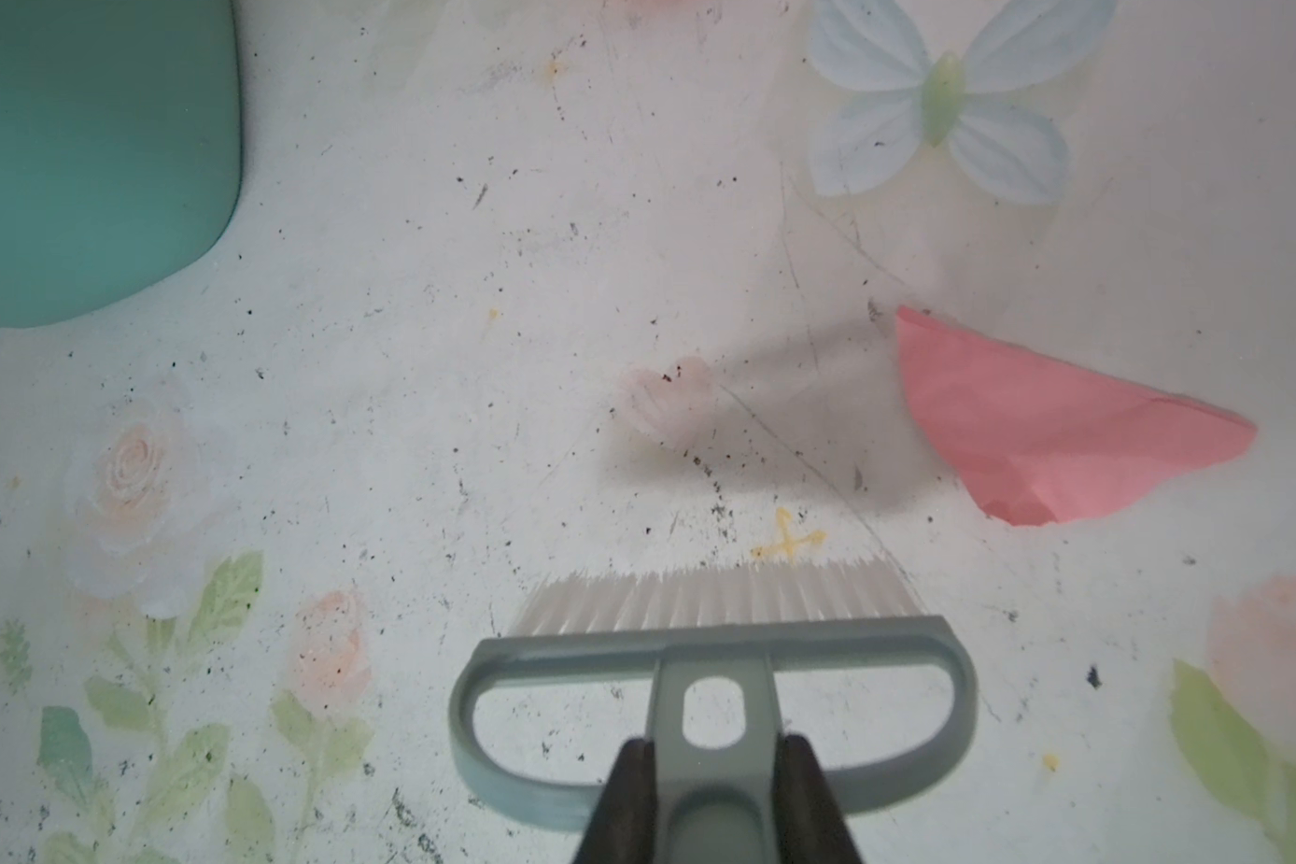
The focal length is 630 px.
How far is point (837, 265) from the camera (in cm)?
22.2
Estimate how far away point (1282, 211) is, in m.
0.186
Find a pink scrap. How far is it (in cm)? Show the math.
Position in the image: (1059, 424)
Opposite edges: (1028, 525), (1079, 367)
Apparent size = √((1079 − 1028)² + (525 − 367)²) = 166 px
True size ≈ 4.9 cm
Distance from the camera = focal length × true size ÷ apparent size = 630 × 4.9 ÷ 166 = 18.6 cm
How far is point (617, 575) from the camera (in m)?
0.229
